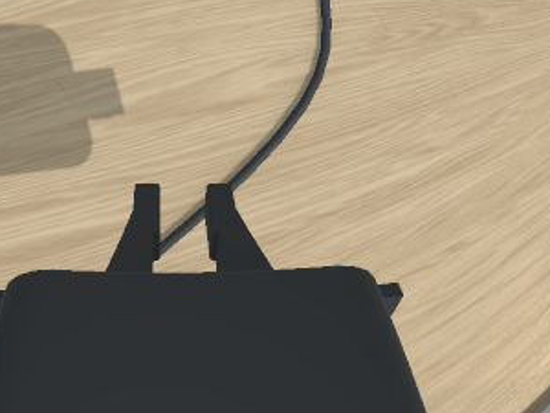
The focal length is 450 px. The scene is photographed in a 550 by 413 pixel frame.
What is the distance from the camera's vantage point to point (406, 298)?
338 millimetres

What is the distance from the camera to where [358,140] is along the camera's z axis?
10.61 inches

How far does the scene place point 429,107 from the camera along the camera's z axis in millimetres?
290

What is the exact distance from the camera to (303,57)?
23.6 cm

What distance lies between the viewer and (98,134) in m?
0.200

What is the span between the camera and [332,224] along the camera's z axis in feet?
0.919

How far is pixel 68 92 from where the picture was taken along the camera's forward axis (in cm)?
18.7

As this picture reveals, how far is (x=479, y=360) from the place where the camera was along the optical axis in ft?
1.435
